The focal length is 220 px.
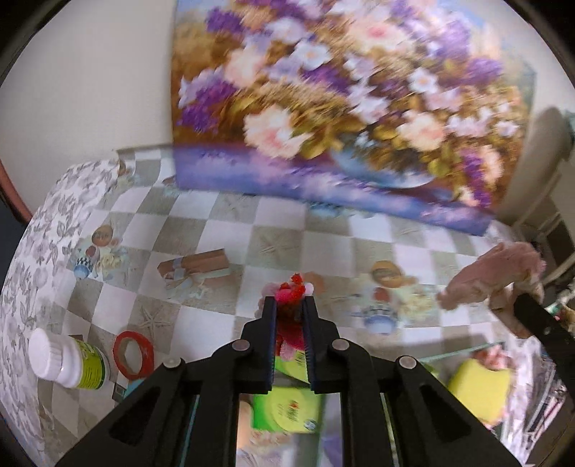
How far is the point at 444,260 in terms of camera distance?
0.947 ft

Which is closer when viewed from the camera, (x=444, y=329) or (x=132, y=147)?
(x=444, y=329)

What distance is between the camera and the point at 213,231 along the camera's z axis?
286 millimetres

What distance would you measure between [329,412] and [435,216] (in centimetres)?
33.7

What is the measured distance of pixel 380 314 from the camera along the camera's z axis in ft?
0.79

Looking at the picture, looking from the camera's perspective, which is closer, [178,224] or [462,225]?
[178,224]

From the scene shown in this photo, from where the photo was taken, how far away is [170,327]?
0.705 feet

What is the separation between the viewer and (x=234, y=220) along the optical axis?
11.76 inches

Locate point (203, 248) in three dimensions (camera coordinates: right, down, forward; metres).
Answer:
(-0.107, 0.002, 0.272)

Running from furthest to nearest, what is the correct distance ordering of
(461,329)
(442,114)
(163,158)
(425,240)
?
(163,158) → (425,240) → (461,329) → (442,114)

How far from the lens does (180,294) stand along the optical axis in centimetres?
23.7

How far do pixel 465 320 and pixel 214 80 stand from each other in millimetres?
488

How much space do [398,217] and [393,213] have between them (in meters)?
0.01

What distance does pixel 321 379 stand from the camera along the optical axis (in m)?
0.07

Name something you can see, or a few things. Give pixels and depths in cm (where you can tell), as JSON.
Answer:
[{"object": "yellow sponge", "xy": [480, 389]}, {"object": "small red plush toy", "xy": [292, 316], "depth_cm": 12.1}, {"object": "white-capped bottle", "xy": [68, 361]}, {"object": "checkered tablecloth", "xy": [223, 230], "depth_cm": 28.8}]

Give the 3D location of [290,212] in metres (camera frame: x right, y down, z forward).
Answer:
(0.006, -0.050, 0.313)

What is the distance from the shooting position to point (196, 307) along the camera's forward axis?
0.23 m
